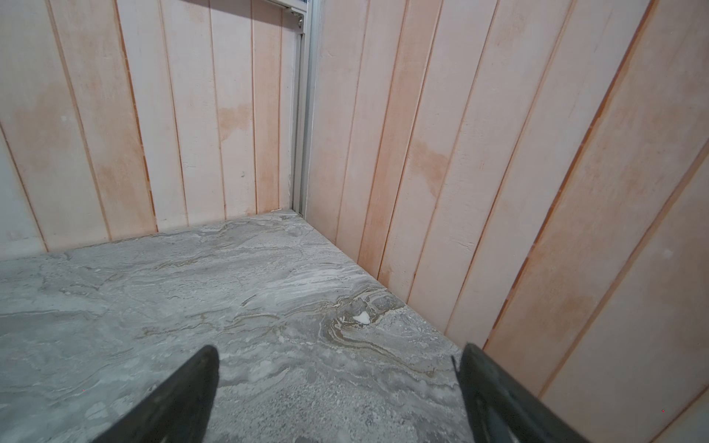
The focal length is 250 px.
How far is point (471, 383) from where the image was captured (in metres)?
0.088

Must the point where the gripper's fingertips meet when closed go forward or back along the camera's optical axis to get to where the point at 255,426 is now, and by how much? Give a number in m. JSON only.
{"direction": "forward", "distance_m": 0.106}

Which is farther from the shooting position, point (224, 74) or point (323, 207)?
point (323, 207)

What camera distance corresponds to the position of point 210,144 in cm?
45.9

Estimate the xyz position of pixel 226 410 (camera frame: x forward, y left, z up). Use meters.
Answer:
(0.208, 0.094, -0.153)

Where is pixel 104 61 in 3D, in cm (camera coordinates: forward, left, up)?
(34.5, 32.6, 20.4)

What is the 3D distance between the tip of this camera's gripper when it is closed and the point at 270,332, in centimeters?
21.0

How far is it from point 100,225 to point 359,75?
1.588ft

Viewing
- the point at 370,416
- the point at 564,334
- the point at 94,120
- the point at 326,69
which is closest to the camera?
the point at 370,416

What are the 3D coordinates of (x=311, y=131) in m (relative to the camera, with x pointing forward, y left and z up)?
(0.535, 0.059, 0.171)

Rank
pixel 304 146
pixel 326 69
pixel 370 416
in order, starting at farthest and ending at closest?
pixel 304 146, pixel 326 69, pixel 370 416

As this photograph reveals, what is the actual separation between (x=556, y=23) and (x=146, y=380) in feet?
1.591

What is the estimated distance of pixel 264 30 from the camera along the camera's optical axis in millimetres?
446

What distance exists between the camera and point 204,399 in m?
0.081

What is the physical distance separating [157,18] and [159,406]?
48.7cm

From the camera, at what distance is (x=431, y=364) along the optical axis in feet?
0.880

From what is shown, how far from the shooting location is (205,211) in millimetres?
494

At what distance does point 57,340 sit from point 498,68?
52.3 centimetres

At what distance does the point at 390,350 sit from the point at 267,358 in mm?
132

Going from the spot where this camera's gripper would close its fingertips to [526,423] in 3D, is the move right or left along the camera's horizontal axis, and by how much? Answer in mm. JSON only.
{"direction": "right", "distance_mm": 50}

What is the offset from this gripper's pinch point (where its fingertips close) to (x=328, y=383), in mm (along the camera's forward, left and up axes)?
(143, 9, -100)

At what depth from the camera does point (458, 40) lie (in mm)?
298

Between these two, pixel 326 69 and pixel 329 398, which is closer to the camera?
pixel 329 398

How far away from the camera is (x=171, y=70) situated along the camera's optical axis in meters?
0.390

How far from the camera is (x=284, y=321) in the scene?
11.53 inches

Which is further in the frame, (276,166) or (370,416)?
(276,166)

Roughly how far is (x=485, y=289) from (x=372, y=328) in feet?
0.497
